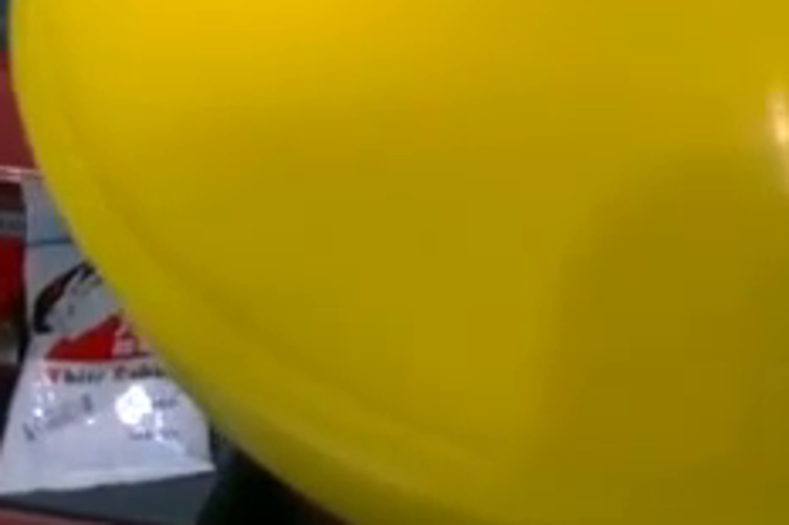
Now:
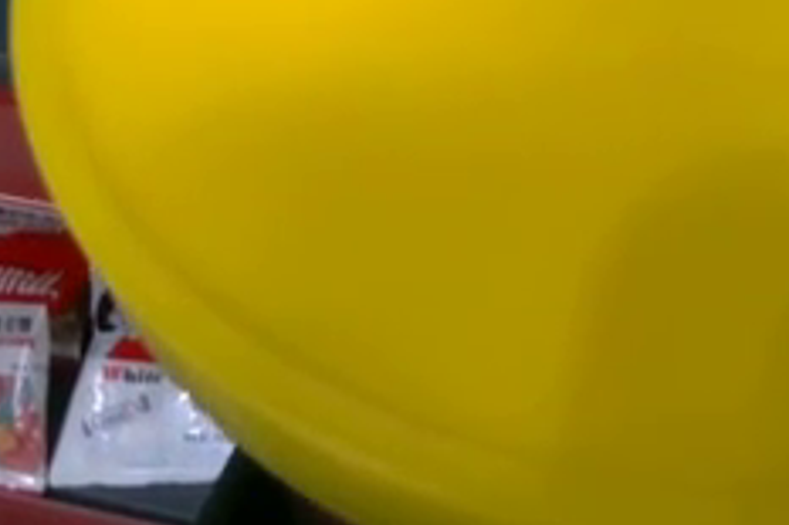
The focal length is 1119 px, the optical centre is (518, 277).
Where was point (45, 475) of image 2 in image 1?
out of view
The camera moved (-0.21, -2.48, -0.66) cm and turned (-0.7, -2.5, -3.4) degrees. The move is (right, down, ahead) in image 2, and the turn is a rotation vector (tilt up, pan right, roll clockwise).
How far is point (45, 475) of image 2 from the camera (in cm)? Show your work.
Same point in image 1: out of view, so can't triangulate
Depth ≈ 70.8 cm
